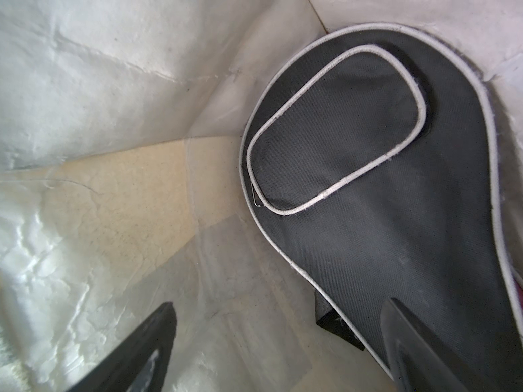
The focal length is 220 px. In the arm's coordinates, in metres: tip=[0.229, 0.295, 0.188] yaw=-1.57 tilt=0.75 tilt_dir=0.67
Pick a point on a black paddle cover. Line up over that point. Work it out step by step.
Black paddle cover: at (383, 173)
Where the gripper would land: (336, 268)
Gap right in the picture ≈ 0.039 m
Gap up in the picture ≈ 0.072 m
Picture right, in the arm's axes = (cos(yaw), sin(yaw)) = (cos(-1.57), sin(-1.57)) = (0.001, -1.000)
Picture up, in the arm's axes = (-sin(yaw), cos(yaw)) = (1.000, 0.001)
Move = gap right × picture right + gap up × picture up = 0.039 × (0.001, -1.000) + 0.072 × (1.000, 0.001) = (0.072, -0.039) m
Goal = tip + move = (0.229, 0.295) + (0.072, -0.039) = (0.301, 0.256) m
Distance to move = √(0.072² + (-0.039)²) = 0.082 m
Lined up already (within 0.02 m)? 0.082 ≥ 0.02, so no
